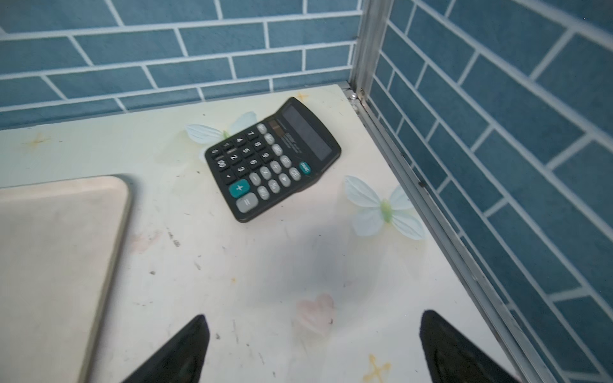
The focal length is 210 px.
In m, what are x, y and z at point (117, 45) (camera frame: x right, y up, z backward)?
(-0.270, 0.201, -0.299)

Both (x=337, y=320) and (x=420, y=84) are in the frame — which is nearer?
(x=337, y=320)

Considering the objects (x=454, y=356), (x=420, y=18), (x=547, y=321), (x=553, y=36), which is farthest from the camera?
(x=420, y=18)

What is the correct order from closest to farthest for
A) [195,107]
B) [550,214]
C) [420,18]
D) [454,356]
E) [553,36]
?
[454,356] < [553,36] < [550,214] < [420,18] < [195,107]

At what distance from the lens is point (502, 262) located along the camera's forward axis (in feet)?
0.836

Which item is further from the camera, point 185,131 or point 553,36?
point 185,131

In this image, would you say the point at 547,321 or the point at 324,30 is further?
the point at 324,30

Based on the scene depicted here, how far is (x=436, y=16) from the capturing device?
0.269m

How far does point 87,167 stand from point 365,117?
0.412 meters

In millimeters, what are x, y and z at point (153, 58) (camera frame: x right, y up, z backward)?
(-238, 198, -323)

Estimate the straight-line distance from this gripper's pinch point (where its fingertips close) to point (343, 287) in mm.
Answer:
133

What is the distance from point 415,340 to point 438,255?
9.1 centimetres

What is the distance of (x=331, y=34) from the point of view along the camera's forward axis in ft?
1.218

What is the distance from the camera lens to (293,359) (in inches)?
7.28

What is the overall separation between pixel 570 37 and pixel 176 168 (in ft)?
1.319

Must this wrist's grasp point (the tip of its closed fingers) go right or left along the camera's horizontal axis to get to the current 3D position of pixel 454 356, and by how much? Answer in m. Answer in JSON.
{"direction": "right", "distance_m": 0.048}

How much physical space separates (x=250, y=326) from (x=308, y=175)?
0.520 feet

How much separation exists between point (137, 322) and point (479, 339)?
1.030ft

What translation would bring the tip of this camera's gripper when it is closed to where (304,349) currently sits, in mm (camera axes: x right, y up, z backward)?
(-6, -72, -95)

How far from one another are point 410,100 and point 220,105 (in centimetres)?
30.7

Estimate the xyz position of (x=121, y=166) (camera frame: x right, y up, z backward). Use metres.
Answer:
(-0.249, 0.041, -0.281)

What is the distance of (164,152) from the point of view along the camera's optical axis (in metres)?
0.298

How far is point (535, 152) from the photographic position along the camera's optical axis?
0.200 meters

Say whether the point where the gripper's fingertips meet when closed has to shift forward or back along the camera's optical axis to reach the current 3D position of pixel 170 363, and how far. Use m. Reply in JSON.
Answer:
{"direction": "back", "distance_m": 0.026}

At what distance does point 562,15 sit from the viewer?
0.547 feet

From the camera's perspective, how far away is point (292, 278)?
220mm

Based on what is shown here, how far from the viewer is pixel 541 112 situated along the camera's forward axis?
19.0 cm
